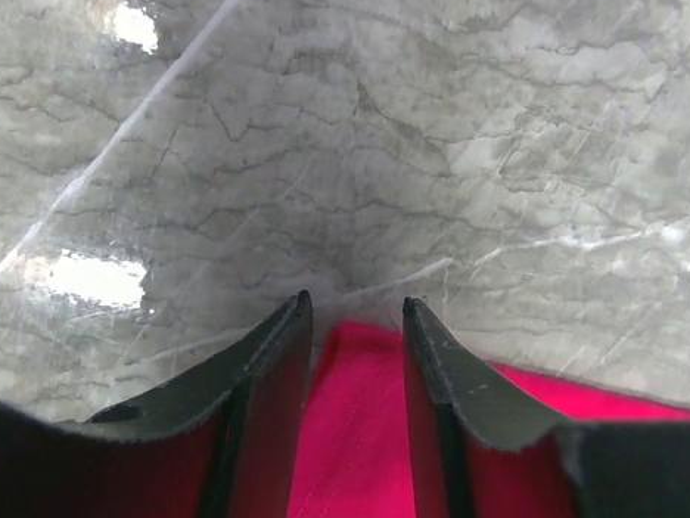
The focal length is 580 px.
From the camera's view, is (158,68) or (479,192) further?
(479,192)

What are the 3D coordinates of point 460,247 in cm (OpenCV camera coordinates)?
(3.2, -0.3, 15.7)

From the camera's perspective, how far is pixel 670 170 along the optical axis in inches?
6.37

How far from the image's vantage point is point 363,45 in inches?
5.31

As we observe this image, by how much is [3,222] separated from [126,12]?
54mm

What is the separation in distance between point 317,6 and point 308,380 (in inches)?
3.77

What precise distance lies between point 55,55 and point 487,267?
117 millimetres

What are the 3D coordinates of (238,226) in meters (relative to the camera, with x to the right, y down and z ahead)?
(-0.026, -0.008, 0.144)

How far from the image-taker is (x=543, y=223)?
160mm

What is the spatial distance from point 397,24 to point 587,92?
5.5 cm

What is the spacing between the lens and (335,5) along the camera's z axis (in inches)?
5.15

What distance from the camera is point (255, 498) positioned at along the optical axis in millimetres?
86

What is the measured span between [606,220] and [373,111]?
0.077 meters

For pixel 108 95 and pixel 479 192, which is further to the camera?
pixel 479 192

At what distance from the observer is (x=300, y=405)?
0.421ft

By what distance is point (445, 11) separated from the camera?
0.136 meters

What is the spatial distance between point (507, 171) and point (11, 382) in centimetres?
13.7

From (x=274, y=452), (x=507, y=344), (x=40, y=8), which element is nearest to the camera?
(x=274, y=452)

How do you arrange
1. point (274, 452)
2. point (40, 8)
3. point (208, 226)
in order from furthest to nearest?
point (208, 226), point (40, 8), point (274, 452)

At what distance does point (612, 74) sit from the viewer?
0.149 metres

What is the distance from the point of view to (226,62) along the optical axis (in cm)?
13.1

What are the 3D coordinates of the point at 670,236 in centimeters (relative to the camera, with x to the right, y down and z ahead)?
(9.9, -0.7, 16.9)

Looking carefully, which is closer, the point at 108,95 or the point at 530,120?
the point at 108,95
